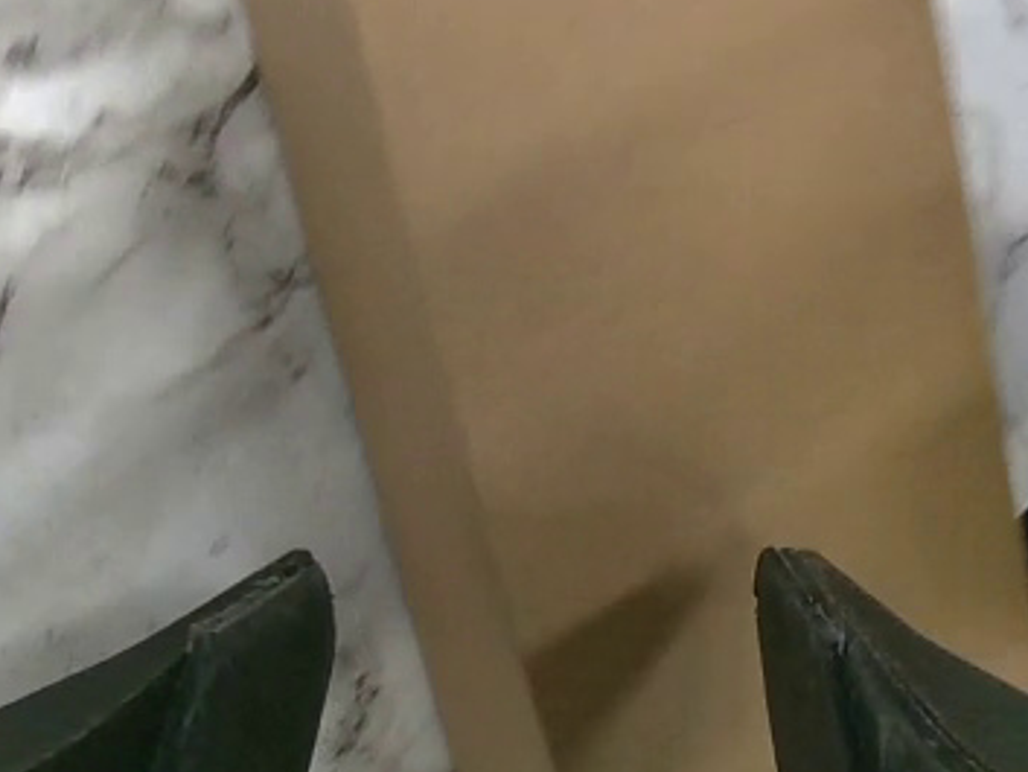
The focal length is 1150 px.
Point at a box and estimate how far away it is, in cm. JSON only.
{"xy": [598, 53], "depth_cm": 14.5}
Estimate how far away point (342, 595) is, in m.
0.19
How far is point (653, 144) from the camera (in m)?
0.15
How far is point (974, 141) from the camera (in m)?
0.26
